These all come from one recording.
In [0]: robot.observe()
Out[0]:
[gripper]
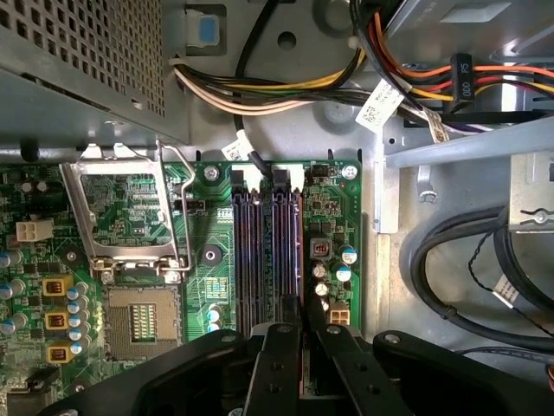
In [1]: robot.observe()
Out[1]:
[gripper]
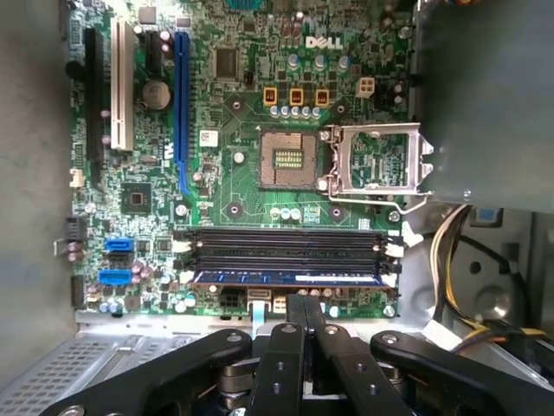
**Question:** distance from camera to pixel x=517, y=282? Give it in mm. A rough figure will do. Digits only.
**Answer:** 268

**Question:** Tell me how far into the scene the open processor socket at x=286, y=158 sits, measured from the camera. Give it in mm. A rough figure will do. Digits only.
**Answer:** 247

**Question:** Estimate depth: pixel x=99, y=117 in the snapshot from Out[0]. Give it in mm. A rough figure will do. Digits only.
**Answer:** 100

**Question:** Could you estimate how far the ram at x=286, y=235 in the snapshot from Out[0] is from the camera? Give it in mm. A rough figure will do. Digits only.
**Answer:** 163

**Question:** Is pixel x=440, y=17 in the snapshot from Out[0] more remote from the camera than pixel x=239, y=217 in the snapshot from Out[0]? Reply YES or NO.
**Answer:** NO.

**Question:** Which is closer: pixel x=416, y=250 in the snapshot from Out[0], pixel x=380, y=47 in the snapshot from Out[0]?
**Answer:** pixel x=380, y=47 in the snapshot from Out[0]

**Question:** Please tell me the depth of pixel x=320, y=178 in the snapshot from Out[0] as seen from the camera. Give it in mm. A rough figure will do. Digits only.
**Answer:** 178

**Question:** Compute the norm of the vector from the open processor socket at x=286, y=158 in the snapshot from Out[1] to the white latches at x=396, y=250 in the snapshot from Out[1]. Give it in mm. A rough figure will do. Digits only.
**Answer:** 101

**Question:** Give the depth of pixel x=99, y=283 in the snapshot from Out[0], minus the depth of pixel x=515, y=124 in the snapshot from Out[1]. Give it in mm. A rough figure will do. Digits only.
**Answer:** 33

